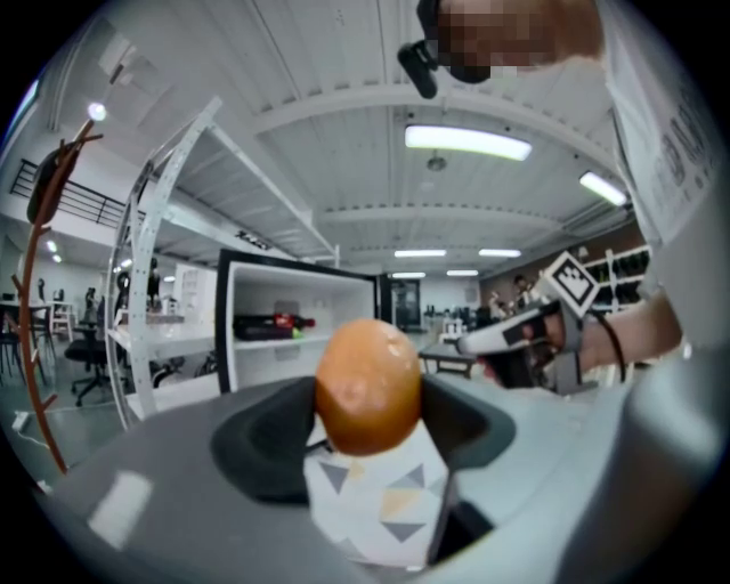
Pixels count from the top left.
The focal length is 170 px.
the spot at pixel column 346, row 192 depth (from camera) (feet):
8
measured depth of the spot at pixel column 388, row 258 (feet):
17
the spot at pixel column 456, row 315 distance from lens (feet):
17
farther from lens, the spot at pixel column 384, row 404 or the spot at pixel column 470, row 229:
spot at pixel column 470, row 229
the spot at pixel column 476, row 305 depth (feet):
19
